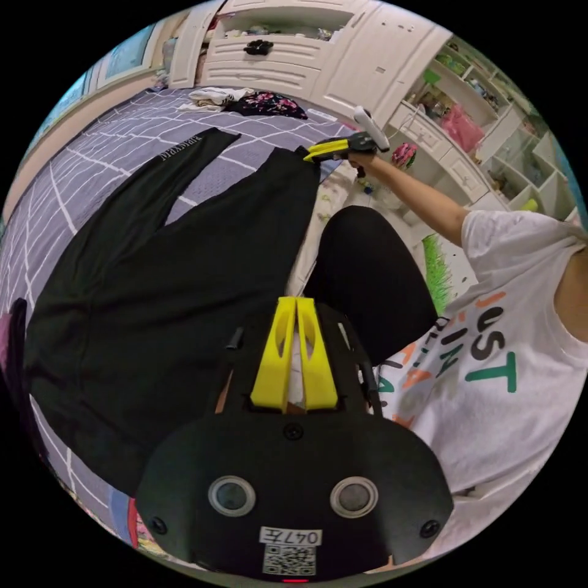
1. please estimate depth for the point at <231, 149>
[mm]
About 338 mm.
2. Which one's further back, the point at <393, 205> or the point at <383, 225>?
The point at <393, 205>.
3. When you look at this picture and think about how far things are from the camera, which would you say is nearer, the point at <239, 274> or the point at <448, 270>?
The point at <239, 274>.
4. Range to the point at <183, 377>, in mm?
About 151 mm.
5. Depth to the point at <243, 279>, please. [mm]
About 220 mm.
